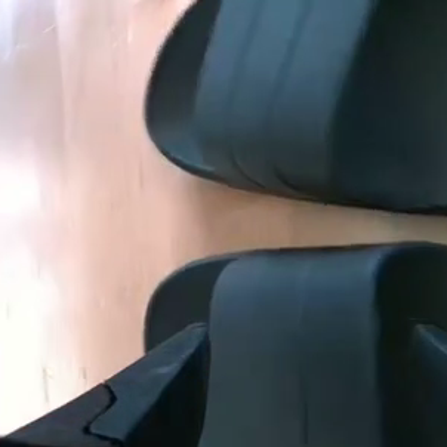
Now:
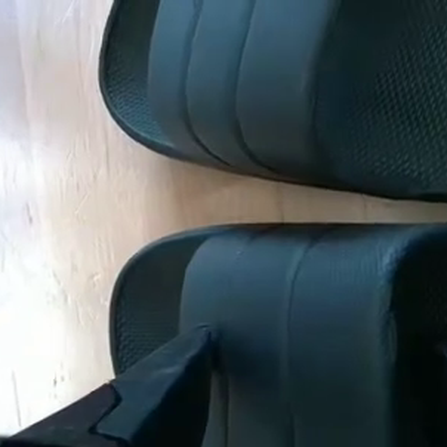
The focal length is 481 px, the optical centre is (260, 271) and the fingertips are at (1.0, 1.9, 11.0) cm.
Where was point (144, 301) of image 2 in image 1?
[176, 317]
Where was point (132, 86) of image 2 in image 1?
[174, 118]
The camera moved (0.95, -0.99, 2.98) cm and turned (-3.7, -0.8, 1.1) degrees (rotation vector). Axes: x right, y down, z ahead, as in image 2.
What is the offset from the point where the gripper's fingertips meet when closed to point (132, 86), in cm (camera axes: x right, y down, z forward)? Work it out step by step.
Match in image 1: (174, 118)
Lens distortion: small
Without the rotation = (174, 118) rotated by (3.7, 0.8, -1.1) degrees = (176, 85)
Parallax in x = 176 − 132 = 44 px
Pixels from centre = 176 − 260 = -84 px
Depth = (focal length × move right − pixels from centre × move ahead) / parallax = (481 × 0.95 − (-84) × 2.98) / 44 = (456.95 − (-250.32)) / 44 = 707.27 / 44 = 16.1 cm
Right of the camera = (x − centre x) × depth / focal length = (132 − 260) × 16.1 / 481 = -4.3 cm
Down from the camera = (y − centre y) × depth / focal length = (86 − 271) × 16.1 / 481 = -6.2 cm
From the fingertips = (right, down, depth) − fingertips = (-4.3, -6.2, 16.1) − (1.0, 1.9, 11.0) = (-5.3, -8.1, 5.1) cm
If I closed now, would that point be between the fingertips? no
